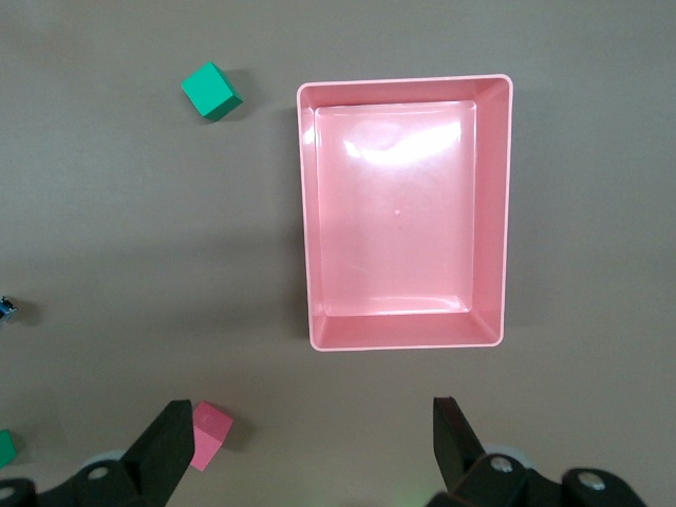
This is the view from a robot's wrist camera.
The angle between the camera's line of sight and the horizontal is 78°.
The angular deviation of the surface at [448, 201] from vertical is 89°.
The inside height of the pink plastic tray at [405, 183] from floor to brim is 0.093 meters.
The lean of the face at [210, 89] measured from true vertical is 89°.
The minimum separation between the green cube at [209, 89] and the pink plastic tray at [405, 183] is 0.086 meters.
